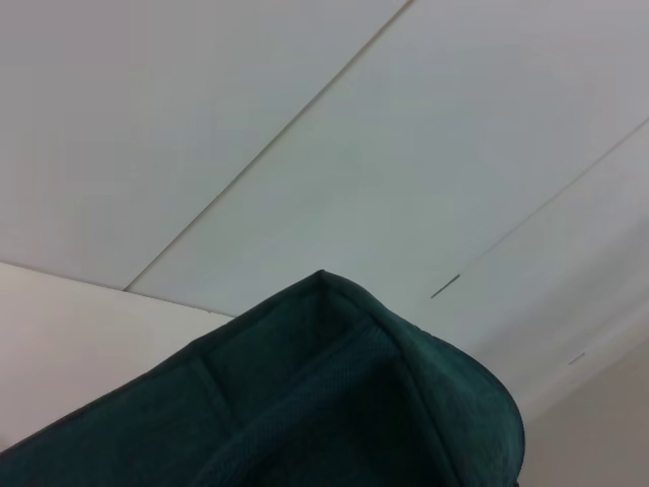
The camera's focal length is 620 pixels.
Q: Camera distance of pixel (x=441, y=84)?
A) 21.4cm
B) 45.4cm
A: B) 45.4cm
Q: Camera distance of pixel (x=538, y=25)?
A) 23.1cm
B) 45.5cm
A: B) 45.5cm
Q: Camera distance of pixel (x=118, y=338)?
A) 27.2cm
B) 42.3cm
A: B) 42.3cm
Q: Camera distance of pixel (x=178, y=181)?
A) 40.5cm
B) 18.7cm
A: A) 40.5cm
